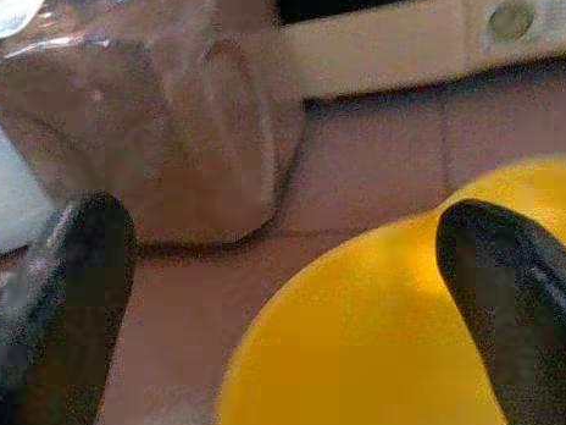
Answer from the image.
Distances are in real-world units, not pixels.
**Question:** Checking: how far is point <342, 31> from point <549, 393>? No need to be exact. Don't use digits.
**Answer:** twenty-two centimetres

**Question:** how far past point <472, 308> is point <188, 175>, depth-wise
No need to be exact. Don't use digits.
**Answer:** eleven centimetres

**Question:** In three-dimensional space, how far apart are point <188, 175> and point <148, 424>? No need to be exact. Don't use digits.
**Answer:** nine centimetres

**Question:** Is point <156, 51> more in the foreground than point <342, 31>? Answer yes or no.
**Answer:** yes

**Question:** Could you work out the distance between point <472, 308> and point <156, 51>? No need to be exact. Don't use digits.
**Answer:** thirteen centimetres

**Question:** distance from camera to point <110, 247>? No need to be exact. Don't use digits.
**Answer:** eight centimetres

